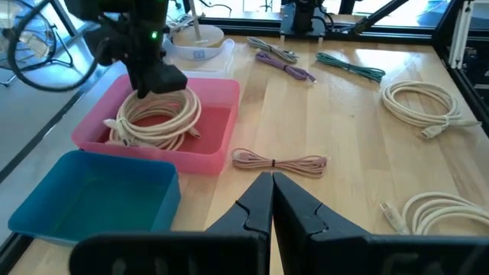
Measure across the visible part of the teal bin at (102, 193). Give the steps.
Real size ~ 19.1 cm
Edge pixels: (32, 192), (175, 211)
Apparent size = sqrt((175 - 32)**2 + (211 - 192)**2) = 144 px
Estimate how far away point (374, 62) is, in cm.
62.2
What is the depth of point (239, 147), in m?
0.458
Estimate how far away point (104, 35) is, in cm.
34.6
